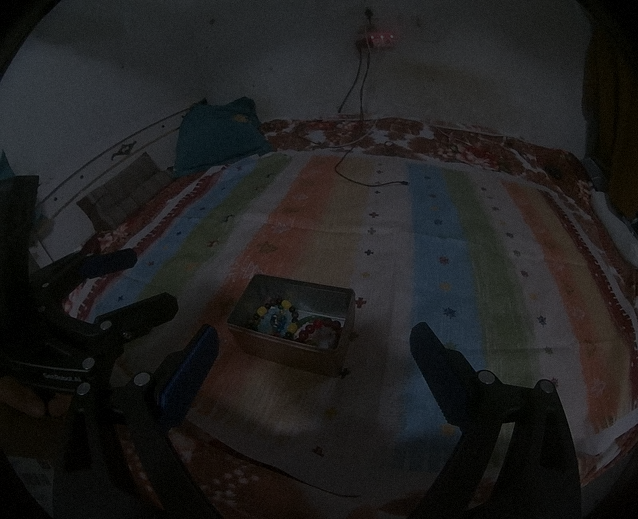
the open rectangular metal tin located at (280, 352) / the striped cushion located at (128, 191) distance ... 847 mm
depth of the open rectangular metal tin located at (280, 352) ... 271 mm
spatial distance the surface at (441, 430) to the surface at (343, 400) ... 123 mm
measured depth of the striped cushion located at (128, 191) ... 672 mm
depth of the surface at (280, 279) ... 325 mm
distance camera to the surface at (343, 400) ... 249 mm
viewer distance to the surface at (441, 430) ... 201 mm
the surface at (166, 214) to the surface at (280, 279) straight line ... 522 mm
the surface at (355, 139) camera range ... 863 mm
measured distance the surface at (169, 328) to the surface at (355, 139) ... 877 mm
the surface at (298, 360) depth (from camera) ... 270 mm
